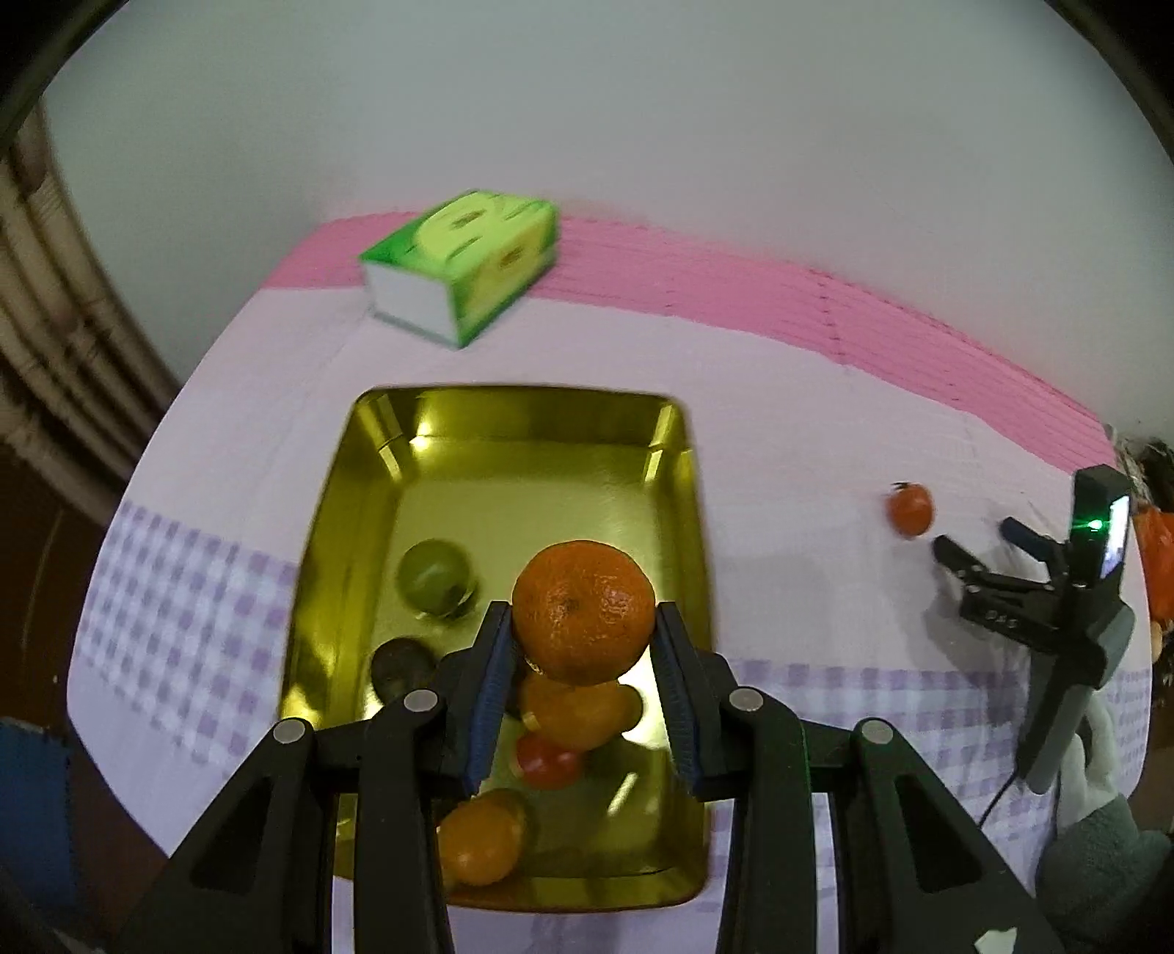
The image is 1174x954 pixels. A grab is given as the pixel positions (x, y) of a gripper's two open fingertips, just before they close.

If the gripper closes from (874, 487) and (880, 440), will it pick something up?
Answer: No

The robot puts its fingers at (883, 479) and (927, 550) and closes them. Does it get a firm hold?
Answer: Yes

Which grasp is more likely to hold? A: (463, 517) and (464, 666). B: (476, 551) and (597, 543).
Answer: A

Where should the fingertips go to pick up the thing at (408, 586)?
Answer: [[396, 623], [488, 553]]

